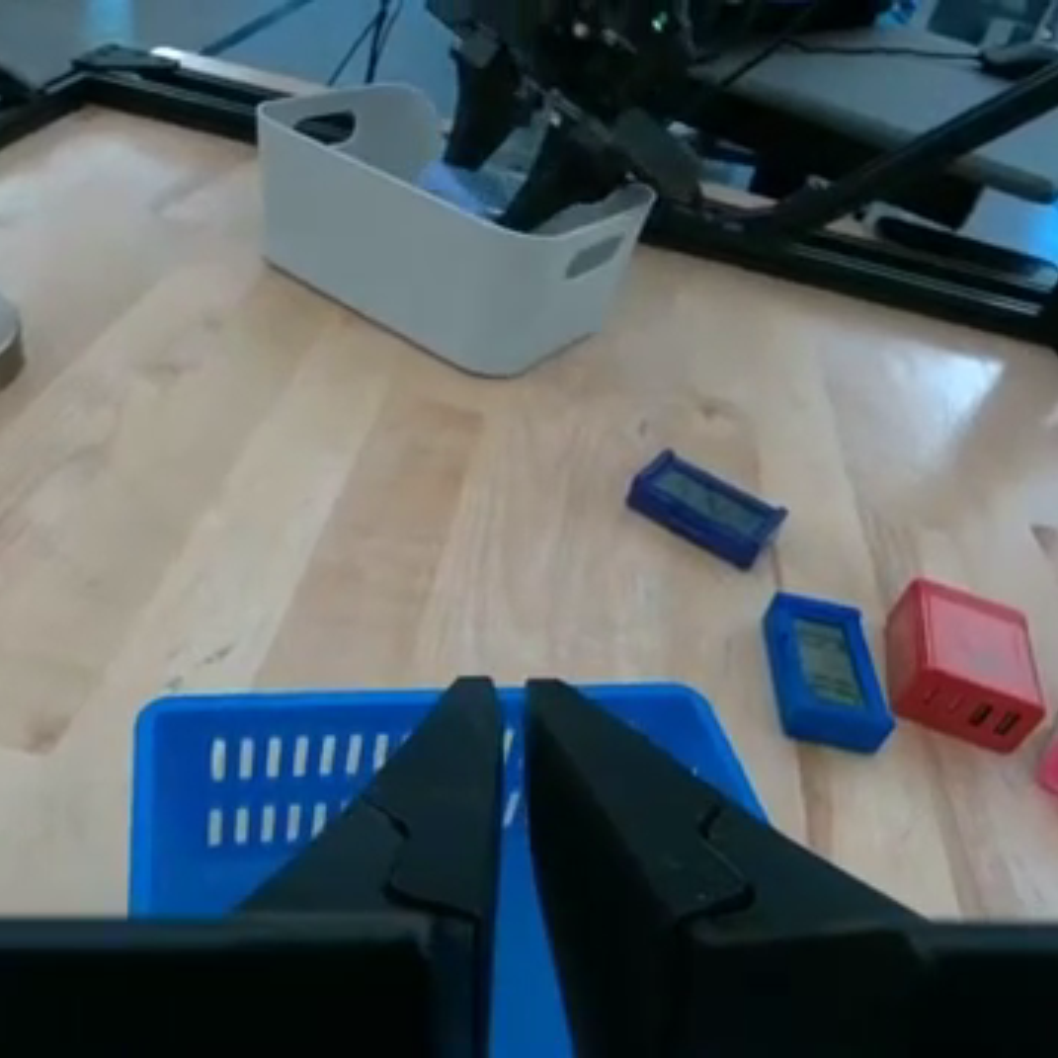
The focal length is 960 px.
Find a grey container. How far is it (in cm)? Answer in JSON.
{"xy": [493, 294], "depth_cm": 47.3}
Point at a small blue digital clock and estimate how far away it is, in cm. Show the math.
Position in the image: (686, 499)
Endpoints: (640, 472), (765, 541)
Size in the image = √((765 − 640)² + (541 − 472)²) = 143 px
Real size ≈ 6.2 cm
Depth = focal length × real size / size in the image = 960 × 6.2 / 143 = 41.6 cm
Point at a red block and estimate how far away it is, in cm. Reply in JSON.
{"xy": [961, 668], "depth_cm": 34.5}
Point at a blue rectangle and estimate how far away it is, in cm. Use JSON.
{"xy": [837, 724], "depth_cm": 33.7}
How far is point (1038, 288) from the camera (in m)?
0.711
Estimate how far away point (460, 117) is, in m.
0.524
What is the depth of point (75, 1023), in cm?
3.6
